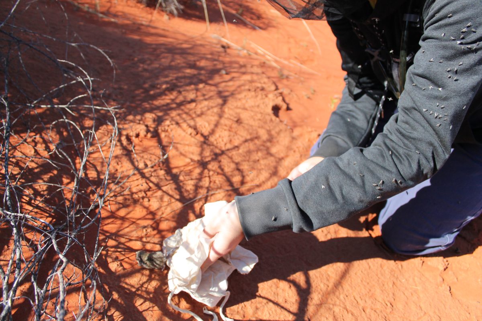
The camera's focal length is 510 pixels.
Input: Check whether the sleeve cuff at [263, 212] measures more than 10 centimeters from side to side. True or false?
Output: False.
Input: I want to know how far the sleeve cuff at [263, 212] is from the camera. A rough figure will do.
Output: 75 centimeters.
